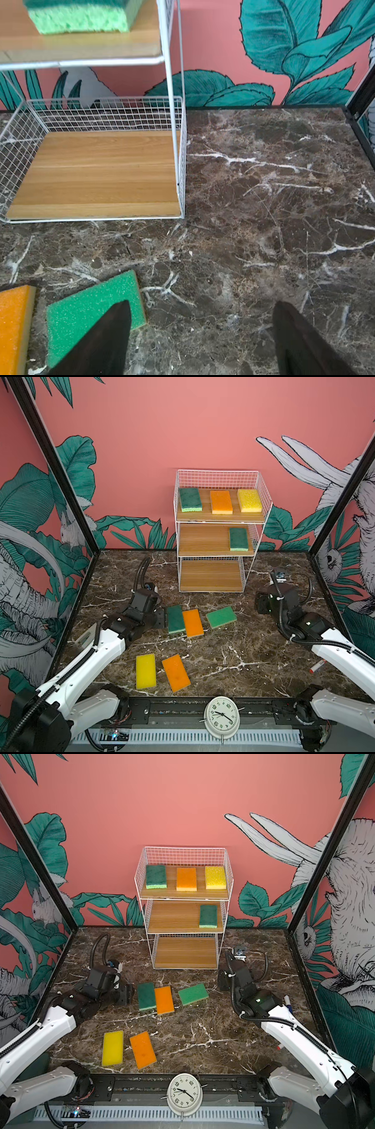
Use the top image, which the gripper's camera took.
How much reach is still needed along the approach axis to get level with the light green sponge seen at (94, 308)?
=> I'd say 12.5 cm.
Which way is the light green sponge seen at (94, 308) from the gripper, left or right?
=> The answer is left.
